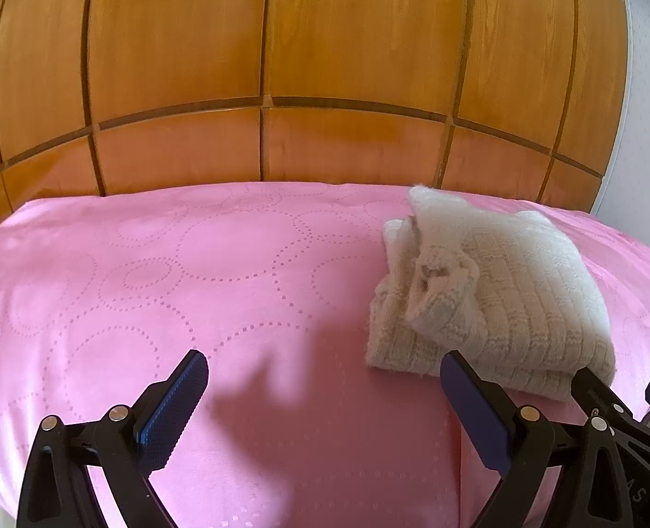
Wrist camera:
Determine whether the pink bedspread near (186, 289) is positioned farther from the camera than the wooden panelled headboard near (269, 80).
Nope
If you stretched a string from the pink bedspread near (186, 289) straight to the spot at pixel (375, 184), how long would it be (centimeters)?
49.0cm
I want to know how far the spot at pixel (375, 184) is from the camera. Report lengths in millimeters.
629mm
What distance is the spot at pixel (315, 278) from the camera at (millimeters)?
291mm
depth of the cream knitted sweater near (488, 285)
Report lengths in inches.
7.4in
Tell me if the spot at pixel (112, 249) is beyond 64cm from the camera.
Nope
